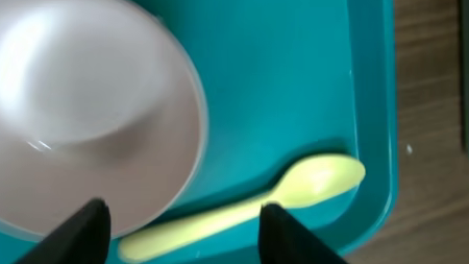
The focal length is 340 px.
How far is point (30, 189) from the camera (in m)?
0.173
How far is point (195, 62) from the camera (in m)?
0.183
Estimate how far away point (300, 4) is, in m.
0.176
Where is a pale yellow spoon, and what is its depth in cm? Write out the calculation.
Location: (326, 173)
Opposite edges: (122, 256), (358, 162)
Size in pixels = sqrt((358 - 122)^2 + (256 - 162)^2) = 254 px
Actual size: about 15.8 cm
Distance from the camera = focal length * actual size / size in pixels = 340 * 15.8 / 254 = 21.1 cm
